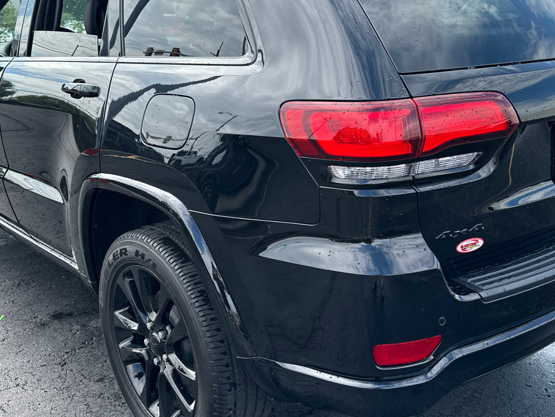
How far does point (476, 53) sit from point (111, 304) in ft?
5.34

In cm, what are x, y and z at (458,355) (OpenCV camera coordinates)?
(51, 41, 184)

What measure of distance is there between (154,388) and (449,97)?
157cm

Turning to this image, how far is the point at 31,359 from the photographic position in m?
3.13

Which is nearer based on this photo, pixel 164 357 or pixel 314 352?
pixel 314 352

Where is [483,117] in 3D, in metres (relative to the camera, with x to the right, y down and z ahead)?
(0.55, -0.24, 1.73)

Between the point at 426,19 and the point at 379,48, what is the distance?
0.23 metres

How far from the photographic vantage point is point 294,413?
268 cm

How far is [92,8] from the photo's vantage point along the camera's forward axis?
2.78 m

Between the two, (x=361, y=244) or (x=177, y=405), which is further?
(x=177, y=405)

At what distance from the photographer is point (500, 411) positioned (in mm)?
2634

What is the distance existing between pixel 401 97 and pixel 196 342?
1005 mm

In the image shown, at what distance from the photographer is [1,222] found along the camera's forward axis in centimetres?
360

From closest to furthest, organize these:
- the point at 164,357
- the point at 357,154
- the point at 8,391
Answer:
the point at 357,154 < the point at 164,357 < the point at 8,391

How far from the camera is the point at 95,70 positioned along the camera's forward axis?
2513mm

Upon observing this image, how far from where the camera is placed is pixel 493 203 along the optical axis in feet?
6.04

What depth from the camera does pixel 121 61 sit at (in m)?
2.41

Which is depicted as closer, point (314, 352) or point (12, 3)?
point (314, 352)

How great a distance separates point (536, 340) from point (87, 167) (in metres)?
1.69

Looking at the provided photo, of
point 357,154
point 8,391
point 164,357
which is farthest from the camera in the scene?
point 8,391

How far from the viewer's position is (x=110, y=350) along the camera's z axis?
2.65 m

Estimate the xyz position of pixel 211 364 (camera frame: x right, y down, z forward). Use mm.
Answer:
(-208, 485, 2069)

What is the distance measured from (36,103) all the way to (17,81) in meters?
0.27
